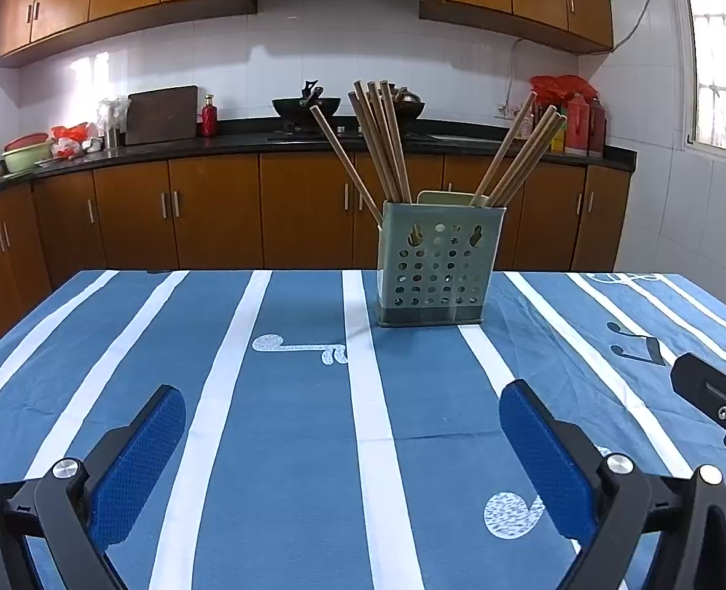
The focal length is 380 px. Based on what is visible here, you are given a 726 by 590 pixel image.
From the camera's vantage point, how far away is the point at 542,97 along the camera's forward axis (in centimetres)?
181.2

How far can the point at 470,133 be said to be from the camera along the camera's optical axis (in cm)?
196.7

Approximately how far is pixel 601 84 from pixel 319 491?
8.249 feet

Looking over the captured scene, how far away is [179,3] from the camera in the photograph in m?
1.193

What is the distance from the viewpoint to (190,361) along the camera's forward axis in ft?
1.127

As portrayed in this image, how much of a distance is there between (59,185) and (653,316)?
2010 millimetres

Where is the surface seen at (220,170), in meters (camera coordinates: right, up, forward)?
(-0.552, 0.484, 1.351)

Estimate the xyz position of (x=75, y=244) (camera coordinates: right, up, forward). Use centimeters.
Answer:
(-130.4, 21.8, 135.6)

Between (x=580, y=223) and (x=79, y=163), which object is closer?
(x=79, y=163)

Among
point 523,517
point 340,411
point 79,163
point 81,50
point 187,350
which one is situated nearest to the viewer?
point 523,517

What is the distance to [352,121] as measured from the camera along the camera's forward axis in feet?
5.534

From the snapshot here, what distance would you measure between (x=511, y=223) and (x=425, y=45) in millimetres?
1086

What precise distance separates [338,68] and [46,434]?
199.9 centimetres

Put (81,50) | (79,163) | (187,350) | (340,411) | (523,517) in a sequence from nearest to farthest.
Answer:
(523,517) < (340,411) < (187,350) < (79,163) < (81,50)

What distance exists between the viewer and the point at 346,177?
4.763ft

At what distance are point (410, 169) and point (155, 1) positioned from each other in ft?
4.652

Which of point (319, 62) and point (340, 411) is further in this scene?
point (319, 62)

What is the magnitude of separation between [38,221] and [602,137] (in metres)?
2.999

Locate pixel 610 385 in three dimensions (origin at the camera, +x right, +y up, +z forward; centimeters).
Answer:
(25.8, -9.6, 32.6)

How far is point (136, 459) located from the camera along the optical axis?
76 millimetres

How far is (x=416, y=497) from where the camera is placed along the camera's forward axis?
22.6 cm

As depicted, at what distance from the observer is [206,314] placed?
0.427 metres

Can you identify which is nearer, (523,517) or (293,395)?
(523,517)
